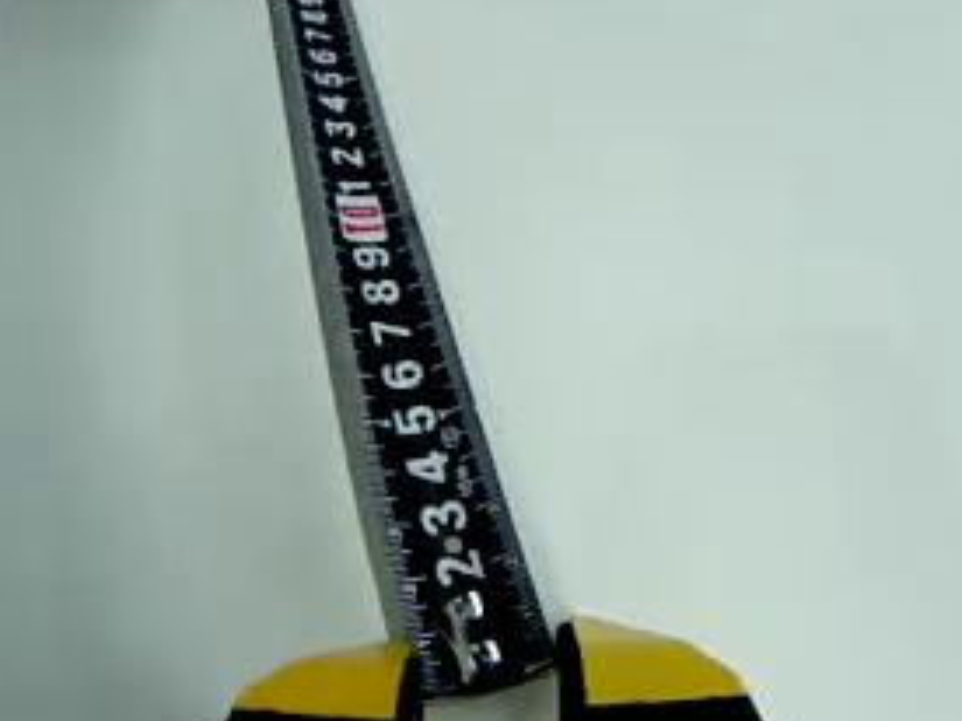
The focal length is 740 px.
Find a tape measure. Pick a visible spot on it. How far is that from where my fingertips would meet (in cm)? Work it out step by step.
Where the fingertips would meet: pixel (492, 629), depth ~ 12.5 cm
Tape measure: pixel (428, 491), depth ~ 13.5 cm
Forward = object depth - fingertip depth = 13.5 - 12.5 = 1.0 cm
Right of the fingertips ~ -1.2 cm
Down from the fingertips ~ -2.4 cm
Total distance = sqrt(forward**2 + right**2 + down**2) = sqrt(1.0**2 + (-1.2)**2 + (-2.4)**2) = 2.9 cm
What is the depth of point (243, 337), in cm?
16.4
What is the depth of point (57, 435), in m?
0.153
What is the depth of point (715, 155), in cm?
18.5
